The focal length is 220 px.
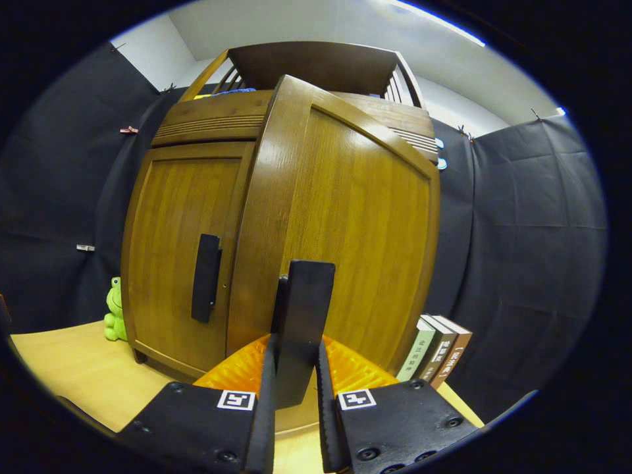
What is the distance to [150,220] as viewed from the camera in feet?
0.971

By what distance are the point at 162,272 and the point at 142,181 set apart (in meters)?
0.210

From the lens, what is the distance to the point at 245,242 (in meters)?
0.137

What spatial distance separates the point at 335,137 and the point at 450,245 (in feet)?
3.242

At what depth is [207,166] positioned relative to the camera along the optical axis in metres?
0.306

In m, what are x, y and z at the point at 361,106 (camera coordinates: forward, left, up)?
(0.316, -0.091, 0.273)

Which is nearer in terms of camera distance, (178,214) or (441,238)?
(178,214)

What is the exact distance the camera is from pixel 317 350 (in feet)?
0.372

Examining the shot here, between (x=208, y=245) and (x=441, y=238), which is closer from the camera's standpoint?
(x=208, y=245)

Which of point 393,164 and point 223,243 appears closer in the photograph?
point 393,164

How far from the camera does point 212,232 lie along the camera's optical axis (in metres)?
0.297

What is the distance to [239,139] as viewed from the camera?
12.42 inches

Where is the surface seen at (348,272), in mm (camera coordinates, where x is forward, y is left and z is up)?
(206, -33, -40)

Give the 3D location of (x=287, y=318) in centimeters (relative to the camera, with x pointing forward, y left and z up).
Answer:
(10.8, 1.5, -5.1)

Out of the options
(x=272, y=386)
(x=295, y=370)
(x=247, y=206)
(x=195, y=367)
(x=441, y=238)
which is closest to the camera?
(x=272, y=386)

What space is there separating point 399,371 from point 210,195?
1.880 ft

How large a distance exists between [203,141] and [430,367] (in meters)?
0.727

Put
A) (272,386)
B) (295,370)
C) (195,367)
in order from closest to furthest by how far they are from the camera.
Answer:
(272,386) → (295,370) → (195,367)

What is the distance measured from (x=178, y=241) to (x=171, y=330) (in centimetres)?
19.5

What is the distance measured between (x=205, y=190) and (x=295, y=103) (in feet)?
0.743

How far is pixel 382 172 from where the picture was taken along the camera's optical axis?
22.0 centimetres

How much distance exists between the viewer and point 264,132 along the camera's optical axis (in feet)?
0.457

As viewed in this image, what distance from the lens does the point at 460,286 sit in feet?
2.936
